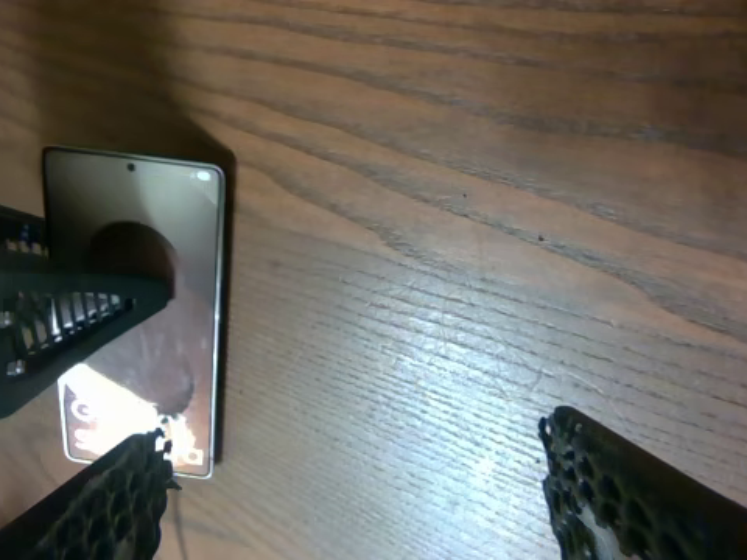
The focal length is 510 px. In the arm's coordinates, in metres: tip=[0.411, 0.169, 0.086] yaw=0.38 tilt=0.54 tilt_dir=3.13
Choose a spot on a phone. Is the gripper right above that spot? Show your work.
Phone: pixel (140, 388)
Where the gripper would land: (470, 323)
Offset right in the image ≈ -0.156 m
Offset up in the image ≈ -0.055 m
Image right, in the arm's axes = (cos(yaw), sin(yaw)) = (cos(0.38), sin(0.38)) = (0.929, 0.371)
Image up, in the arm's axes = (-sin(yaw), cos(yaw)) = (-0.371, 0.929)
Move = offset right * image right + offset up * image up = -0.156 * (0.929, 0.371) + (-0.055) * (-0.371, 0.929) = (-0.125, -0.109) m
Goal = tip + move = (0.411, 0.169) + (-0.125, -0.109) = (0.286, 0.060) m
Distance to move = sqrt((-0.125)^2 + (-0.109)^2) = 0.166 m
Lined up (within 0.02 m)? 0.166 >= 0.02, so no
